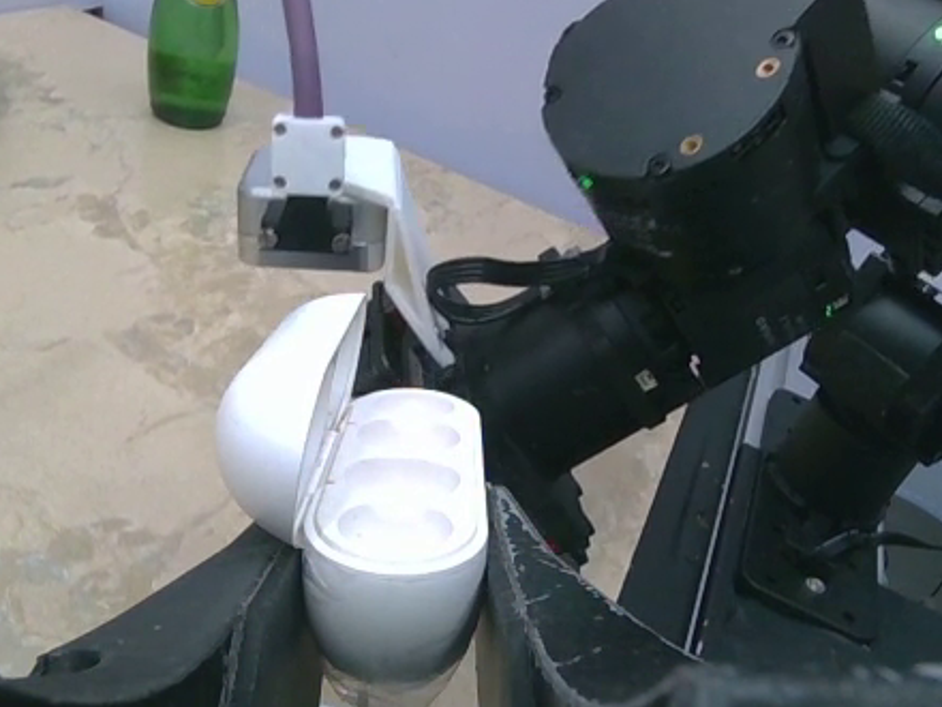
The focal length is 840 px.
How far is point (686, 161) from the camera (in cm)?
17.0
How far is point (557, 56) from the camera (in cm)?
19.3
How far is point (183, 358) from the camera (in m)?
0.448
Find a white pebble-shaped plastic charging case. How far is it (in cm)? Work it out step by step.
Position in the image: (380, 491)
Opposite edges: (281, 325), (466, 647)
Size in pixels = √((466 − 281)² + (647 − 325)²) = 371 px
Physical size ≈ 5.1 cm
Distance from the camera = focal length × physical size / size in pixels = 840 × 5.1 / 371 = 11.5 cm
